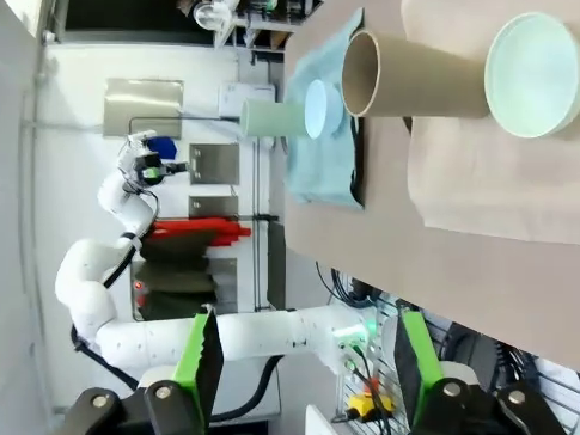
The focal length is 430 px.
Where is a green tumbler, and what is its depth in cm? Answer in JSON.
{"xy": [262, 117], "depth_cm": 94.3}
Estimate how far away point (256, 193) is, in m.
4.81
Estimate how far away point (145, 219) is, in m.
1.20
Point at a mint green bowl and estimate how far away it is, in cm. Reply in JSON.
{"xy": [536, 72], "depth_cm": 36.3}
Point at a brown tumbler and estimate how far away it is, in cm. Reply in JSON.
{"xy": [395, 78], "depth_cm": 38.6}
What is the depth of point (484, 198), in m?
0.45
